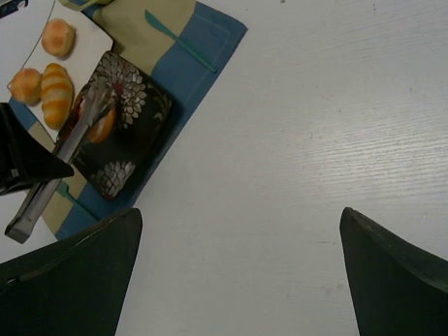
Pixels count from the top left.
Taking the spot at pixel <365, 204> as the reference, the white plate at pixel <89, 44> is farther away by 280 millimetres.
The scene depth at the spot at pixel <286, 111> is 487 millimetres.
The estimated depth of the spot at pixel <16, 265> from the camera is 91 millimetres.
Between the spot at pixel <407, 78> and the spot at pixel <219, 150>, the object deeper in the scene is the spot at pixel <219, 150>.
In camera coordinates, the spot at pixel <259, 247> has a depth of 479 millimetres.
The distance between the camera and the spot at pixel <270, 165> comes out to 488 millimetres.
